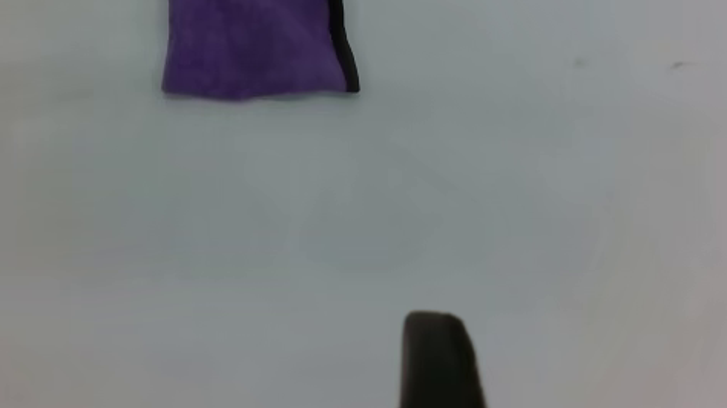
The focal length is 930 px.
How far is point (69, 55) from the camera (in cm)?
56.4
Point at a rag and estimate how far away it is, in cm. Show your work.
Location: (256, 13)
Edges: (169, 9), (342, 9)
Span in pixels = 342 - 169 = 173 px
Actual span ~ 10.7 cm
Distance from the camera = focal length * actual span / span in pixels = 930 * 10.7 / 173 = 57.5 cm
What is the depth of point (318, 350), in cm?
47.3
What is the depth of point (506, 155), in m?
0.532
